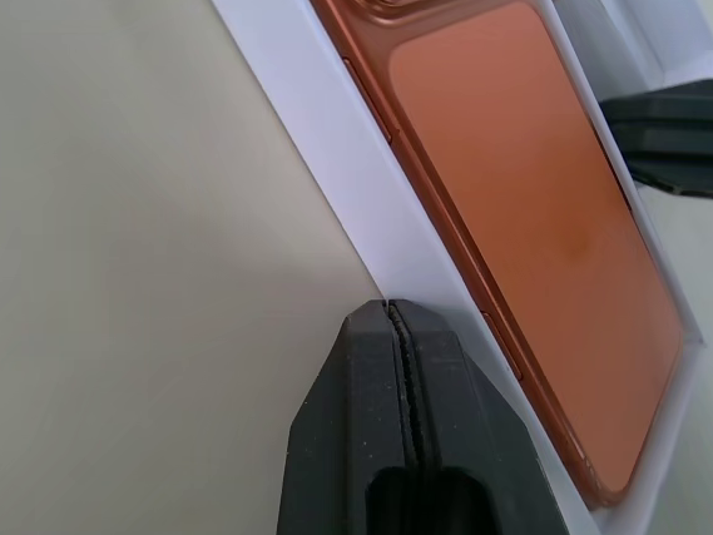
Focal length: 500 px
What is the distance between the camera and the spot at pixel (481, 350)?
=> ~9.2 centimeters
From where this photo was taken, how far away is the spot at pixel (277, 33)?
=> ~8.7 centimeters
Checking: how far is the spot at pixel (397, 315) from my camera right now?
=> ~8.9 centimeters
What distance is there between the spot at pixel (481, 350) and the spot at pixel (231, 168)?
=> ~5.8 centimeters
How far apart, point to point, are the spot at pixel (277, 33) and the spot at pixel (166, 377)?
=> ~6.2 centimeters
